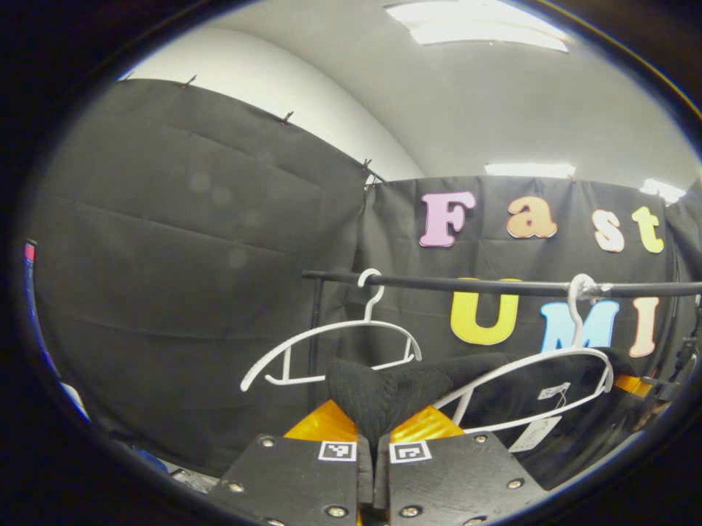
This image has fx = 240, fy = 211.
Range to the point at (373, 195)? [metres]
1.295 m
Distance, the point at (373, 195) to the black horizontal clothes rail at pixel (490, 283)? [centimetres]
116.2 cm
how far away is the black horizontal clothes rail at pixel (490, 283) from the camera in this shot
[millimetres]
233 mm
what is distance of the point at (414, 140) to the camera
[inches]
92.5 in
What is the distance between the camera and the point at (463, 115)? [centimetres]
173.2 cm
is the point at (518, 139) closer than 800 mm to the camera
no
